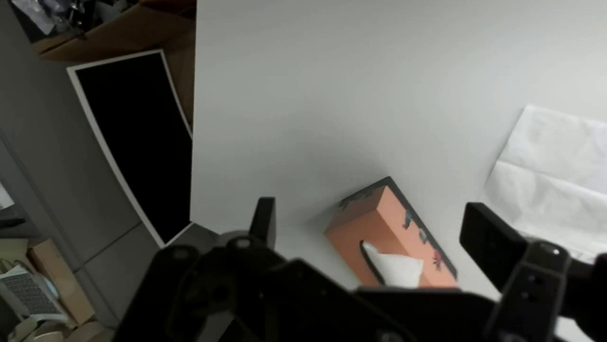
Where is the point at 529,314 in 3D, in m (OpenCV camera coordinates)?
(0.050, 0.031, 0.077)

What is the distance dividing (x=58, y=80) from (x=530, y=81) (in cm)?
153.4

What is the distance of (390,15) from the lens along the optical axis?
1.750 feet

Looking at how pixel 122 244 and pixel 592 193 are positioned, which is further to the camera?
pixel 122 244

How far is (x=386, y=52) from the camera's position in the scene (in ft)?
1.834

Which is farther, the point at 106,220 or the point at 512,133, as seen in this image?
the point at 106,220

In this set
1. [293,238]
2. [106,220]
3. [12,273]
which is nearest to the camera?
[293,238]

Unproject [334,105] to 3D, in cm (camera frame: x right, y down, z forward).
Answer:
(5.3, -12.2, 63.5)

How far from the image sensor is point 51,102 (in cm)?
130.6

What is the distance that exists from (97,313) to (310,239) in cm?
111.3

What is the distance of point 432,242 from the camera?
2.179 feet

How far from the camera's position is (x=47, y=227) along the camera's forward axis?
1.262 metres

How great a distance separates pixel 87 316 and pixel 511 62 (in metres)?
1.575

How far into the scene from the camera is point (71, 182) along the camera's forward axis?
1357 millimetres

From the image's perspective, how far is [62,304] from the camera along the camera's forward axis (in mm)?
1269

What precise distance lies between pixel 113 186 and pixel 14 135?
409 mm

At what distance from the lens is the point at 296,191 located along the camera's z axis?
2.494ft

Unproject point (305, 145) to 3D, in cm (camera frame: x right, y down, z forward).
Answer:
(0.0, -5.5, 69.6)

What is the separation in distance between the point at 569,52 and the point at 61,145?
155.1 centimetres

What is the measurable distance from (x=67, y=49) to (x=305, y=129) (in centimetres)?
104.8

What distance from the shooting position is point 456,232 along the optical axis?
0.657 meters

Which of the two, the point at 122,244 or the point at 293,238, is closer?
the point at 293,238

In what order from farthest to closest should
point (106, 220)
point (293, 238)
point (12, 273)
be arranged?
1. point (106, 220)
2. point (12, 273)
3. point (293, 238)
